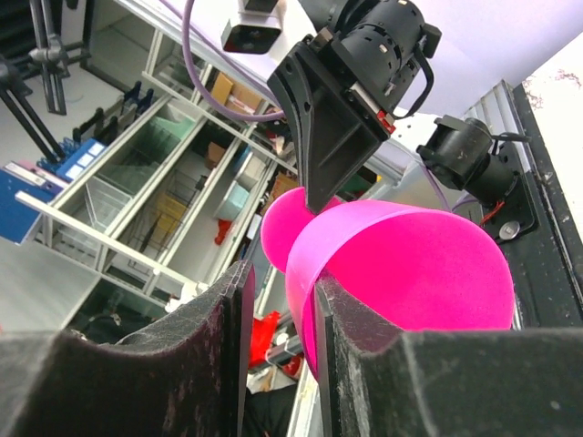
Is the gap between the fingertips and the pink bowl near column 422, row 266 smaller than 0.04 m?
no
